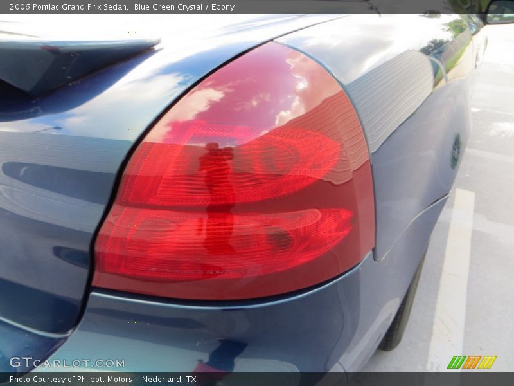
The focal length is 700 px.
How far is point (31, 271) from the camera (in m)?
1.308
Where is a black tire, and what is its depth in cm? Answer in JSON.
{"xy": [401, 314], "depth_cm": 207.4}
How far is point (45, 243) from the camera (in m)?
1.262
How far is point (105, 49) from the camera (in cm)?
127.2
